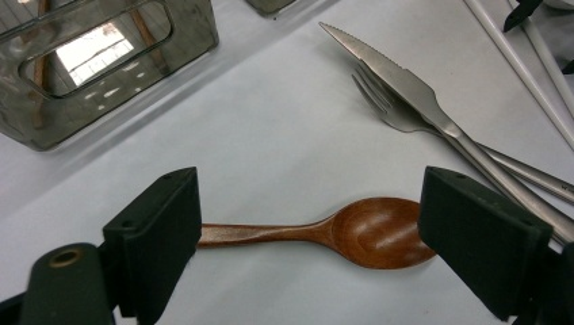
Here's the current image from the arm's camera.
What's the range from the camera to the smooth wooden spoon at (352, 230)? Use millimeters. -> Roughly 172 millimeters.
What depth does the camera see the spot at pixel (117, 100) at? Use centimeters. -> Estimated at 20 centimeters.
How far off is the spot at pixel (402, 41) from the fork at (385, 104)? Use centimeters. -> The distance is about 7 centimeters.
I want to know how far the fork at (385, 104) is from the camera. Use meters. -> Its depth is about 0.21 meters.
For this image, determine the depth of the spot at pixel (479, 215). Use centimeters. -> The depth is 7 centimeters.
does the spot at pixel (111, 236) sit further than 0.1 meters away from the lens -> No
